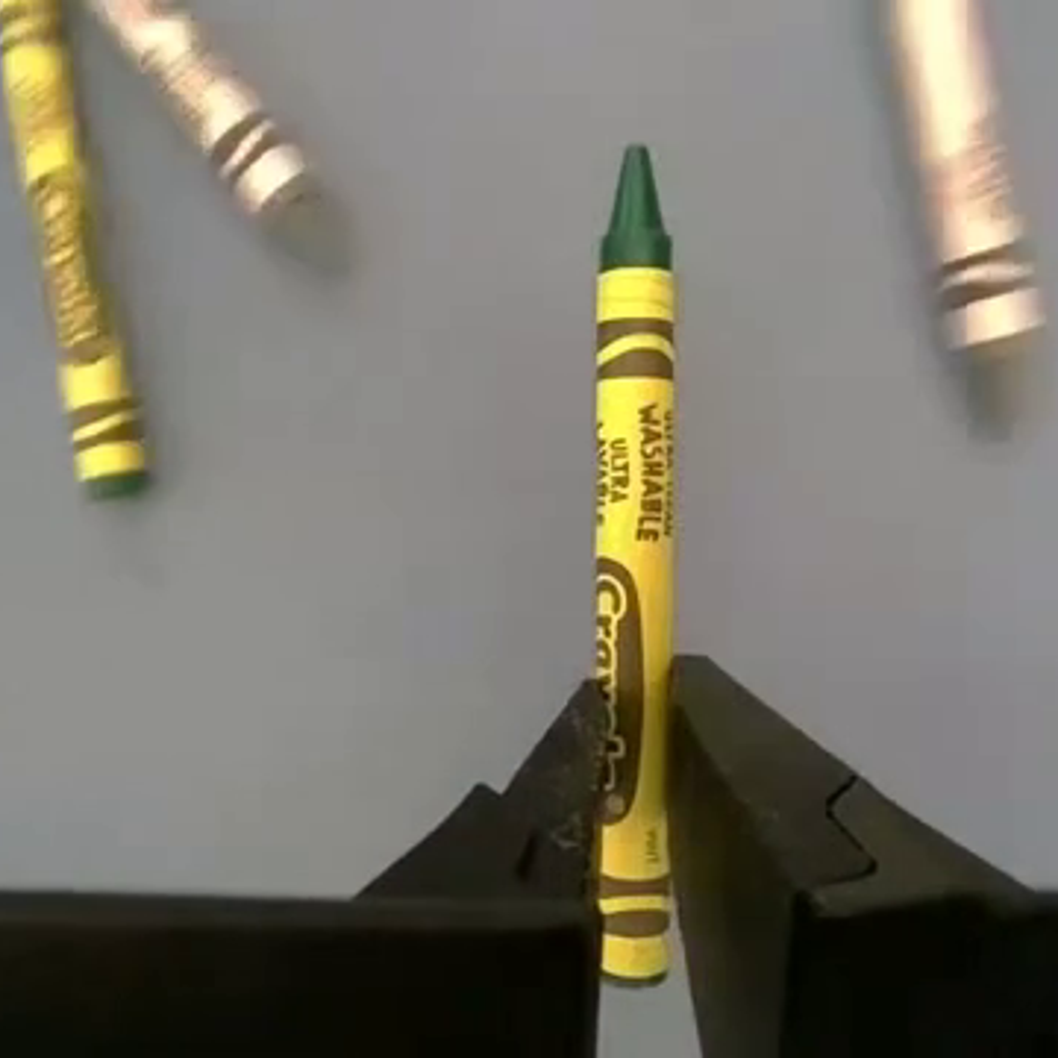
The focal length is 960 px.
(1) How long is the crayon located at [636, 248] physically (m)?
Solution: 0.088 m
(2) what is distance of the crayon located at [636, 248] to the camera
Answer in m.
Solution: 0.103 m
